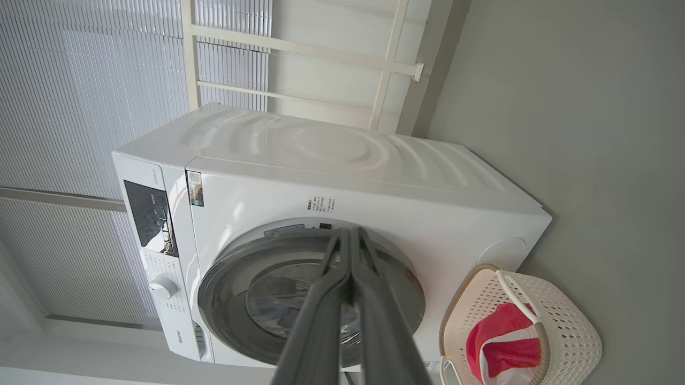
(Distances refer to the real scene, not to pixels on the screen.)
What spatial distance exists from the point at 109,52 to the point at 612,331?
6.817 feet

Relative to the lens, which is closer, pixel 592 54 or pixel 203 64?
pixel 592 54

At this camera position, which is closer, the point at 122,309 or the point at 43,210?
the point at 43,210

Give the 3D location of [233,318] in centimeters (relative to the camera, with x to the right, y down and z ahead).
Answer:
(-24.3, 24.0, 59.3)

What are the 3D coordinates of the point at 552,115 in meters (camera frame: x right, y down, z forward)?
(0.473, -0.217, 0.569)

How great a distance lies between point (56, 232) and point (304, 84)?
2.02 metres

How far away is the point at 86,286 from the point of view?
202.2 cm

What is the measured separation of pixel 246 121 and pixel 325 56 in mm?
675

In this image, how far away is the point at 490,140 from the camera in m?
0.78

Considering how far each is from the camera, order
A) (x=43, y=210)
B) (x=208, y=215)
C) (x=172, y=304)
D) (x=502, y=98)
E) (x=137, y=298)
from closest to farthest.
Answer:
(x=208, y=215) < (x=172, y=304) < (x=502, y=98) < (x=43, y=210) < (x=137, y=298)

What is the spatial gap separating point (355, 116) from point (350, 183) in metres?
1.05

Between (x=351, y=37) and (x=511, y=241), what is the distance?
1168 mm

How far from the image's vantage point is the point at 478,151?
0.83 metres

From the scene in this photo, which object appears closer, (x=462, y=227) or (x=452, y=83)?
(x=462, y=227)

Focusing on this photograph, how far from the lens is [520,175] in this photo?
0.64m

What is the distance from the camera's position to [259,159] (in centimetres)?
50.3

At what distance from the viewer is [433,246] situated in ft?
1.74

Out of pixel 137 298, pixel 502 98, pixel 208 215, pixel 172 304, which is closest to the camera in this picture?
pixel 208 215

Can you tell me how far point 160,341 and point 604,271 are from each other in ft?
8.98

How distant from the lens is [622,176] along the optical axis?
1.354 ft

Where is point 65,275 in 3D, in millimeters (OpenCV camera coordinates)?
(-2136, 492, 1961)

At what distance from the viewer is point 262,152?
0.53 m

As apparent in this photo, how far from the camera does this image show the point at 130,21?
1210mm
